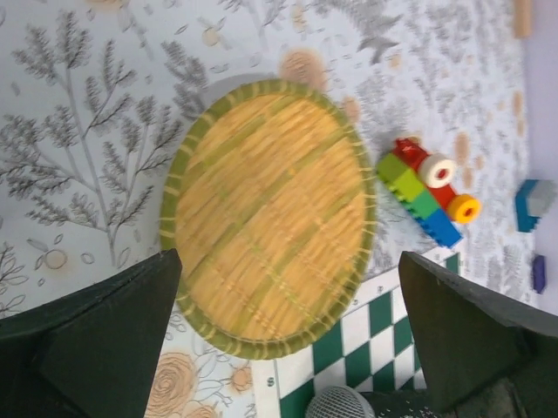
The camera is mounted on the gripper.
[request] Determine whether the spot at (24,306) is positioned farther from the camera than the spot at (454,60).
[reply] no
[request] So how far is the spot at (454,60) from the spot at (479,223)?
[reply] 21.2 cm
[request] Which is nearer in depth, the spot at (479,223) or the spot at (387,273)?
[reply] the spot at (387,273)
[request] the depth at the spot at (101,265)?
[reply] 19.2 cm
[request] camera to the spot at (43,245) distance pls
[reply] 17.5 cm
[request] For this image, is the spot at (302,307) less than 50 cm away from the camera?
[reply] yes
